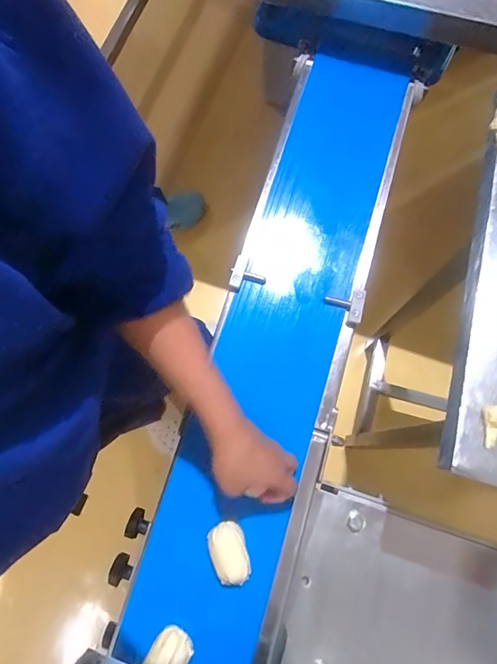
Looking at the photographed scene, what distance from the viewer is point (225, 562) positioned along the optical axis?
1.645 feet

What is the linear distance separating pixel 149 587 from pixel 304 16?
875 mm

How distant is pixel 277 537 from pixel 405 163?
161.4cm

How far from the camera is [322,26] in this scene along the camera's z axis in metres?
0.69

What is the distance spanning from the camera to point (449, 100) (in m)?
1.45

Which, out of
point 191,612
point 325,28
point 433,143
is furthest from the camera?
point 433,143

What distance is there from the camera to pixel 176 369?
1.294 ft

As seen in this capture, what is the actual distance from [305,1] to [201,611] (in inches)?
33.65

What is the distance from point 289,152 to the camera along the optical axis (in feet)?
3.13

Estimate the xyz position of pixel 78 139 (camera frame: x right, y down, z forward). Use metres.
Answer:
(-0.106, -0.120, 0.260)

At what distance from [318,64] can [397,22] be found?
13.4 centimetres

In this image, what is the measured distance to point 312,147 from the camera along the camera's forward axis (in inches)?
36.35

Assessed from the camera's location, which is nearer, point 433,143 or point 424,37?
point 424,37

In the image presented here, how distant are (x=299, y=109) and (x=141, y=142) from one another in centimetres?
69.0

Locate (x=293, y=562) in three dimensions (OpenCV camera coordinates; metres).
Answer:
(0.053, 0.279, 0.554)

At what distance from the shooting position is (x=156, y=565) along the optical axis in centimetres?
53.9

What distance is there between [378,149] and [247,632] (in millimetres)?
799

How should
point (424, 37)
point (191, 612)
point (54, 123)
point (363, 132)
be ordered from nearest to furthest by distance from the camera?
point (54, 123) → point (191, 612) → point (424, 37) → point (363, 132)

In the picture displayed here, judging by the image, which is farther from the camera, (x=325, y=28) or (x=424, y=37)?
(x=325, y=28)

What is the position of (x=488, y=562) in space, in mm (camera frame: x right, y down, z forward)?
(283, 271, 546)

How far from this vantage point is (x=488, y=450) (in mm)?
368

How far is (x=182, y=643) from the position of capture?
488 mm

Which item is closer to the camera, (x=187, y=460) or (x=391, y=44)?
(x=187, y=460)
